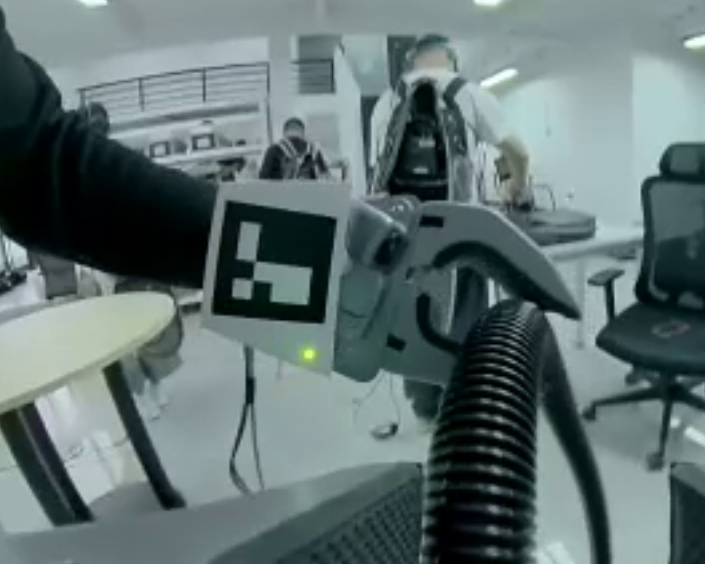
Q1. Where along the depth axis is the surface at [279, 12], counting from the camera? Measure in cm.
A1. ~406 centimeters

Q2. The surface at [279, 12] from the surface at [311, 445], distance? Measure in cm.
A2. ~420 centimeters

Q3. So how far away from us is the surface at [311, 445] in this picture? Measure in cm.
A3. ~184 centimeters

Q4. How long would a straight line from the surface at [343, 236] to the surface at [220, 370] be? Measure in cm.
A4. ~279 centimeters

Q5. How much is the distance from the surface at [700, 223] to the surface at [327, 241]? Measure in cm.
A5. ~168 centimeters

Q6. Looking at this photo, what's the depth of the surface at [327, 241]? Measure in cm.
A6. ~22 centimeters

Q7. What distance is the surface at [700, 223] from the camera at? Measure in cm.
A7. ~118 centimeters

